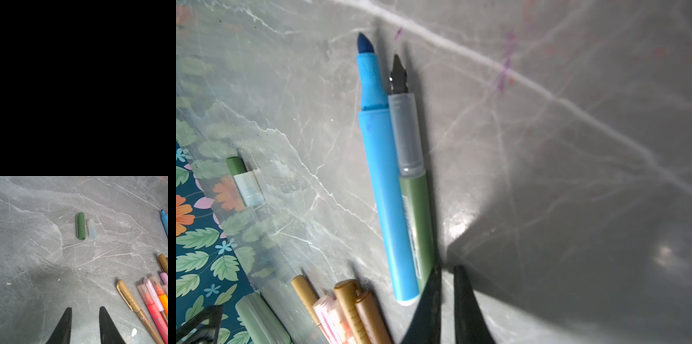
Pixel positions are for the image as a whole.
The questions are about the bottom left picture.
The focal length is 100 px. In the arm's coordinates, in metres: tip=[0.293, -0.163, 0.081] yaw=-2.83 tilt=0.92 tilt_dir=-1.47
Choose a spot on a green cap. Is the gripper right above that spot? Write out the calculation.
Green cap: at (80, 226)
Spot straight below the gripper: (73, 309)
Error right in the picture ≈ 0.005 m
Error up in the picture ≈ 0.139 m
Picture right, in the arm's axes = (cos(yaw), sin(yaw)) = (cos(-2.83), sin(-2.83)) = (-0.952, -0.307)
Picture up, in the arm's axes = (-sin(yaw), cos(yaw)) = (0.307, -0.952)
Move = error right × picture right + error up × picture up = 0.005 × (-0.952, -0.307) + 0.139 × (0.307, -0.952) = (0.038, -0.134) m
Target = tip + move = (0.293, -0.163) + (0.038, -0.134) = (0.331, -0.297) m
Length of the move = √(0.038² + (-0.134)²) = 0.139 m
Lined up (within 0.02 m)? 0.139 ≥ 0.02, so no
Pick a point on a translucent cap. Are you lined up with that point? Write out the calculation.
Translucent cap: at (91, 228)
Spot straight below the gripper: (73, 309)
Error right in the picture ≈ 0.029 m
Error up in the picture ≈ 0.143 m
Picture right, in the arm's axes = (cos(yaw), sin(yaw)) = (cos(-2.83), sin(-2.83)) = (-0.952, -0.307)
Picture up, in the arm's axes = (-sin(yaw), cos(yaw)) = (0.307, -0.952)
Move = error right × picture right + error up × picture up = 0.029 × (-0.952, -0.307) + 0.143 × (0.307, -0.952) = (0.016, -0.145) m
Target = tip + move = (0.293, -0.163) + (0.016, -0.145) = (0.309, -0.308) m
Length of the move = √(0.016² + (-0.145)²) = 0.146 m
Lined up (within 0.02 m)? 0.146 ≥ 0.02, so no
